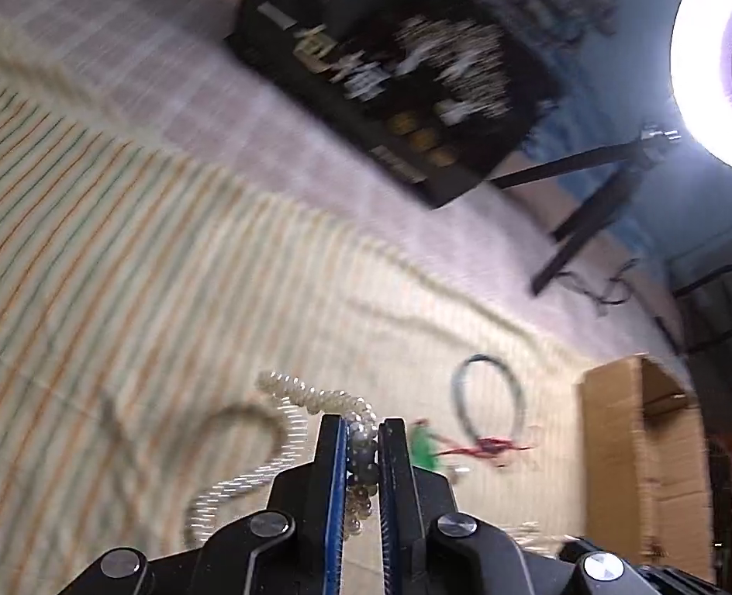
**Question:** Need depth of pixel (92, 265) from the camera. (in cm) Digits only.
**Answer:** 20.5

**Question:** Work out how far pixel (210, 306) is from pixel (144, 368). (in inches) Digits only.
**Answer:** 2.0

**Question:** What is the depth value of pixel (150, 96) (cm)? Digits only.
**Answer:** 26.9

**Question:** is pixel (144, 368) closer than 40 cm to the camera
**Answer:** Yes.

